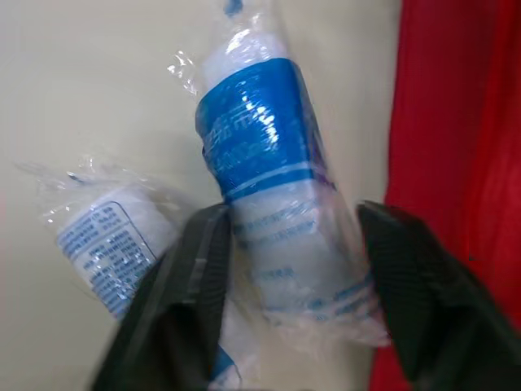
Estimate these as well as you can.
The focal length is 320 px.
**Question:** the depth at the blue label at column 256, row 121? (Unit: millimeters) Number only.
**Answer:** 93

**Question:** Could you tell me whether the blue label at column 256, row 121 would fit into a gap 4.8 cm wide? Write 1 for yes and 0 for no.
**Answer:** 1

